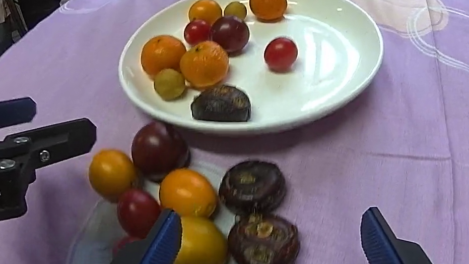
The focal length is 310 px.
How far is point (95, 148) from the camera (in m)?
0.242
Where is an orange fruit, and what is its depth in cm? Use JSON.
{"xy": [204, 65], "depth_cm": 25.3}
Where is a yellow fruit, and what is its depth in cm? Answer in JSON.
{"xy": [201, 256], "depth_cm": 15.3}
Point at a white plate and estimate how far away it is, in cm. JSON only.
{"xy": [339, 42], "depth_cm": 31.2}
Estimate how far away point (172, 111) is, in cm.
25.2
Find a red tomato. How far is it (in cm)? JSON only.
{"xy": [137, 208], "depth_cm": 17.6}
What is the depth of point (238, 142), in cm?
23.9
